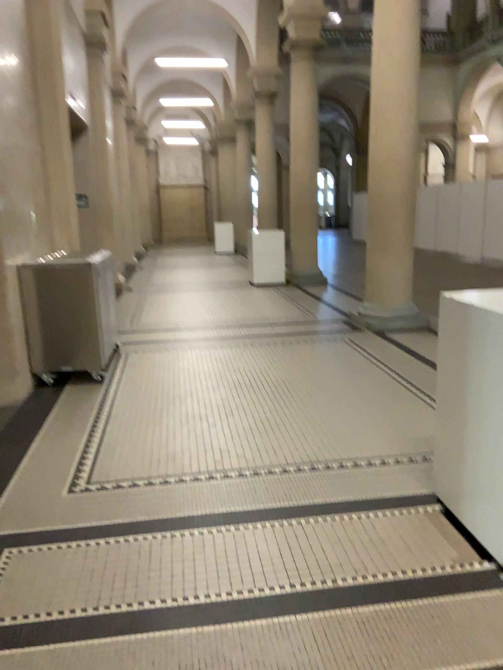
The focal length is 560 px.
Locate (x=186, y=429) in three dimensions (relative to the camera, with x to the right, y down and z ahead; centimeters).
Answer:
(-43, 62, 360)

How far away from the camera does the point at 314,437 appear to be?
3422 mm

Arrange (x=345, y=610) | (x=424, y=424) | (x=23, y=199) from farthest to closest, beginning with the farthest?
(x=23, y=199) → (x=424, y=424) → (x=345, y=610)

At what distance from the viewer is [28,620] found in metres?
1.95

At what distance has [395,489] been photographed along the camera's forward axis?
275cm

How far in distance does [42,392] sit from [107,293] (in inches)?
37.5

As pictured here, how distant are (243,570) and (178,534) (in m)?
0.39

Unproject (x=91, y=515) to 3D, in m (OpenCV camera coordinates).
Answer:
(-0.75, 0.85, 2.61)

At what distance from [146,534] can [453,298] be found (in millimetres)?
1664

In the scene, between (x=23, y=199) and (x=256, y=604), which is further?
(x=23, y=199)

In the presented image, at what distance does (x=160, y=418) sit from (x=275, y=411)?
31.1 inches

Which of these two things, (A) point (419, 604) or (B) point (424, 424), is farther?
(B) point (424, 424)

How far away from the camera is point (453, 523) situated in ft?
8.10

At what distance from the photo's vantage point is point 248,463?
3.09 m

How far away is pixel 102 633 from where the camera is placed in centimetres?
188

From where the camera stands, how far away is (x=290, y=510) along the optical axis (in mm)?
2609

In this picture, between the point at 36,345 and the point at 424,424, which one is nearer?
the point at 424,424

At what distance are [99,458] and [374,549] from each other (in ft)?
5.45

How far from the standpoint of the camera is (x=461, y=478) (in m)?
2.39

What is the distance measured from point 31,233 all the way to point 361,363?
299cm

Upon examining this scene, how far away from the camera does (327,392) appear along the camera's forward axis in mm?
4223

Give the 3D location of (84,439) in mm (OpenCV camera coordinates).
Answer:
(-1046, 662, 3475)

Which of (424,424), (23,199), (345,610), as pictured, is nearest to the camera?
(345,610)
